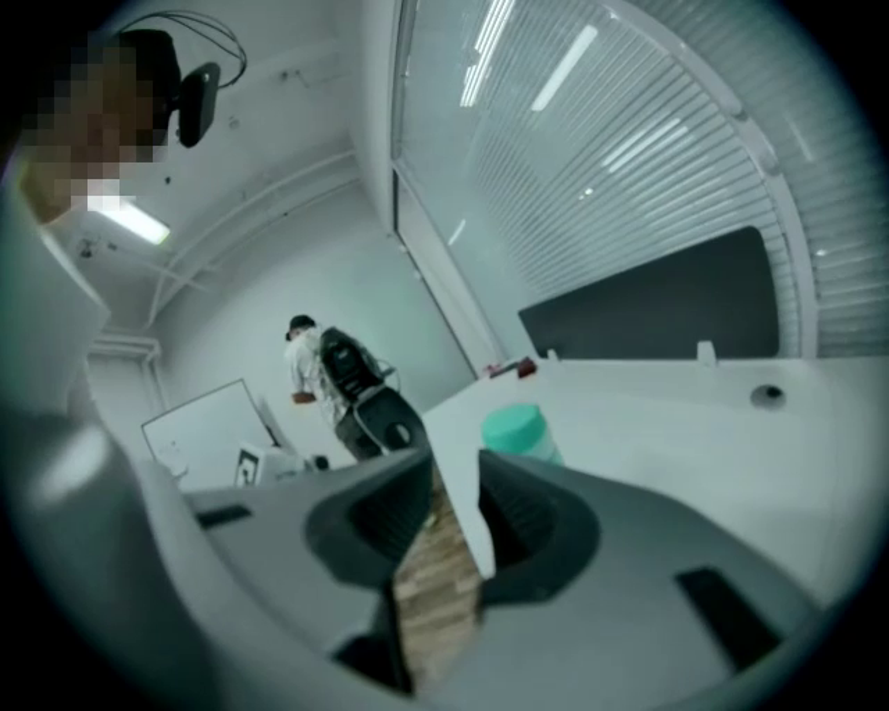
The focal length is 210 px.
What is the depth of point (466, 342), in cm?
267.7
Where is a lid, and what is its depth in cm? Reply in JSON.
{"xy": [514, 428], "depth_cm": 15.3}
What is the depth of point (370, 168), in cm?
170.0
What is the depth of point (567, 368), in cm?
69.5
